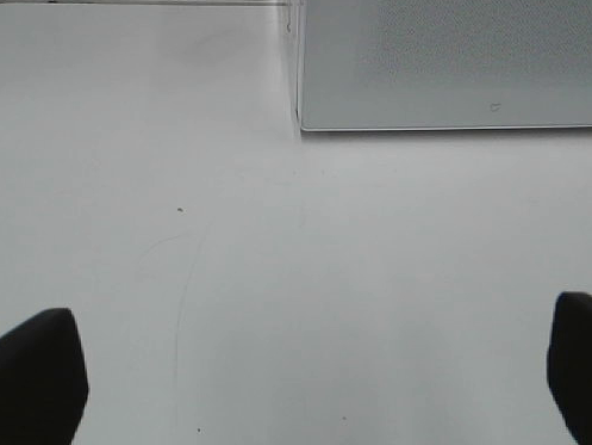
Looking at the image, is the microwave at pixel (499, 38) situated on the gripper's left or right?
Right for the microwave at pixel (499, 38).

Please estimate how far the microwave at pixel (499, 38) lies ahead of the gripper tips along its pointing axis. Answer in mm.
395 mm more.

